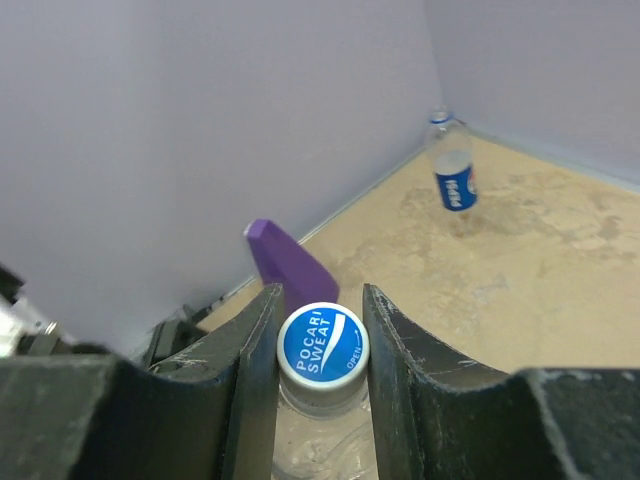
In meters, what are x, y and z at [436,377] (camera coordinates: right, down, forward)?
(0.018, 0.022, 0.066)

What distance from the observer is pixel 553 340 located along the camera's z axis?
1.633 ft

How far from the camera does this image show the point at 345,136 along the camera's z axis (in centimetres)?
82.1

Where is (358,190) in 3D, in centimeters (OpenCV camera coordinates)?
(7.0, -12.7, 90.1)

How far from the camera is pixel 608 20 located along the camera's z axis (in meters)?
0.51

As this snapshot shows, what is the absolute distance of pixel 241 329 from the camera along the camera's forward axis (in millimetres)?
98

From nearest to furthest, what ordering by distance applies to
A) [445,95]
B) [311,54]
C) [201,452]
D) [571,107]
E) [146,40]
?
[201,452], [146,40], [571,107], [311,54], [445,95]

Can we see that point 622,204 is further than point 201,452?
Yes

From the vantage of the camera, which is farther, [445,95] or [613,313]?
[445,95]

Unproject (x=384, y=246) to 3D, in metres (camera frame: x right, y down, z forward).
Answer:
(0.104, 0.001, 0.723)

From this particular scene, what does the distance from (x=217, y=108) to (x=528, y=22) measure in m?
0.52

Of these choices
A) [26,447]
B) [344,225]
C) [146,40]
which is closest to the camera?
[26,447]

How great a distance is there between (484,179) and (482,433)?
75.8 cm

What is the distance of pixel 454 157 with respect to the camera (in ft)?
1.84

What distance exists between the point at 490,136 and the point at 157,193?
663 millimetres

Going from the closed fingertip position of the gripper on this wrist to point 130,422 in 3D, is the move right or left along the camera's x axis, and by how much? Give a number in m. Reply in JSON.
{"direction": "left", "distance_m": 0.019}

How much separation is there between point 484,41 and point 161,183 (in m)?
0.63

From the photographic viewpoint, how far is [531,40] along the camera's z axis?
620 mm

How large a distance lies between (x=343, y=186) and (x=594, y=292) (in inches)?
20.55

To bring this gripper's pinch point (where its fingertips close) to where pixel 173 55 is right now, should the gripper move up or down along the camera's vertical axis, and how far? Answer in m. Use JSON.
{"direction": "up", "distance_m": 0.312}

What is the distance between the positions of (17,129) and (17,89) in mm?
55

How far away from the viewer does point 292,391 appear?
0.12m

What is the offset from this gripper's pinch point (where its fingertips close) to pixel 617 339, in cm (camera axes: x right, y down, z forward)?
(35.2, 9.5, 32.0)

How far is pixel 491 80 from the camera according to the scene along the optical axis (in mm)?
742

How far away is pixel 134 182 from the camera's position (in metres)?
0.66

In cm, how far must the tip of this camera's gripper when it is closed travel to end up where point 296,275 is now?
45.8

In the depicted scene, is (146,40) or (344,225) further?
(344,225)
